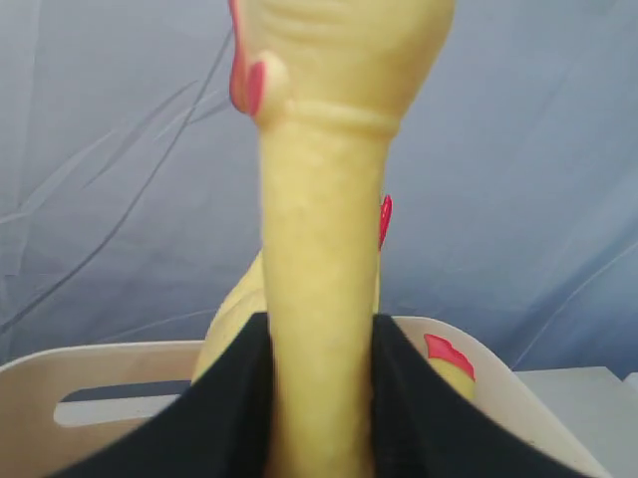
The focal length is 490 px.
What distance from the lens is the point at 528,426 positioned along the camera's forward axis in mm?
364

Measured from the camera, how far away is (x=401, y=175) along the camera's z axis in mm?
539

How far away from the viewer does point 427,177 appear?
55.4cm

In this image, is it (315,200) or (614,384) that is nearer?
(315,200)

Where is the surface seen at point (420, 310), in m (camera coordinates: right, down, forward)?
(0.145, 0.132, 0.693)

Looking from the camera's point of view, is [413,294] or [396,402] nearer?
[396,402]

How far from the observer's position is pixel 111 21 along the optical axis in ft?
1.15

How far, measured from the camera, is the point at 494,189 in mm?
605

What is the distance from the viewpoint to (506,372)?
38.3 cm

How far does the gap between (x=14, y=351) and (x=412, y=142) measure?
45.9 cm

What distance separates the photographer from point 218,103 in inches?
16.20

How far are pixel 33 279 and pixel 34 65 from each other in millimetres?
204

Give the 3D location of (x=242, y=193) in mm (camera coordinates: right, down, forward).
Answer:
(-72, -22, 475)

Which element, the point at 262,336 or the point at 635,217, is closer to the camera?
the point at 262,336

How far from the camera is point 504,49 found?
0.50 meters

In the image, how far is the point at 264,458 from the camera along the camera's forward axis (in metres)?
0.10

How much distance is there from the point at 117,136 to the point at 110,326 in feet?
0.72

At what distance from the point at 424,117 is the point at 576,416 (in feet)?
1.52

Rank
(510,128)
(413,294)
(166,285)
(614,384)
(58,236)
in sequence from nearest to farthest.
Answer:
(58,236)
(166,285)
(510,128)
(413,294)
(614,384)

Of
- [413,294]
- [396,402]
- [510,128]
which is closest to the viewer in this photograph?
[396,402]

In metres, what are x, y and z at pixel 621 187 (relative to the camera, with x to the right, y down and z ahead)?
(0.420, -0.040, 0.685)

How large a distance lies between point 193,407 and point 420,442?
3.4 centimetres

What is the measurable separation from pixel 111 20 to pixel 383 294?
44.6 cm
